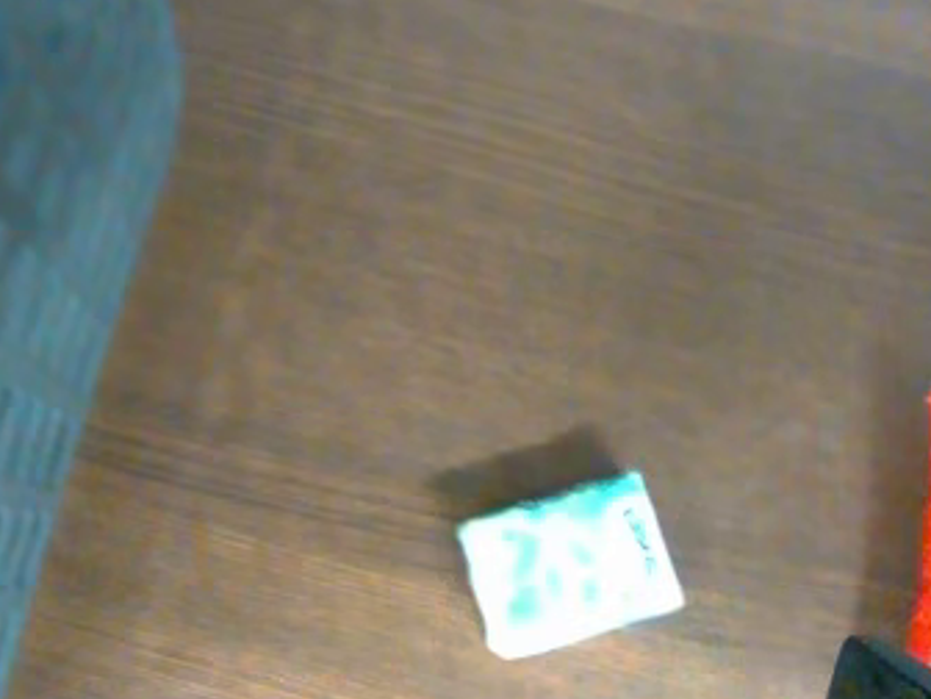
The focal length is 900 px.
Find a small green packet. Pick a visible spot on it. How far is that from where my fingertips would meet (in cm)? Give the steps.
Where the fingertips would meet: pixel (384, 695), depth: about 9.5 cm
Small green packet: pixel (566, 553), depth: about 34.4 cm
Ahead = object depth - fingertip depth = 34.4 - 9.5 = 24.9 cm
Right of the fingertips: about 6.7 cm
Down from the fingertips: about 3.4 cm
Straight-line distance = sqrt(ahead^2 + right^2 + down^2) = sqrt(24.9^2 + 6.7^2 + 3.4^2) = 26.0 cm
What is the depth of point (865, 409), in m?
0.382
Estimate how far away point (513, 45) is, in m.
0.421
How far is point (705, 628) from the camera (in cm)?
36.5
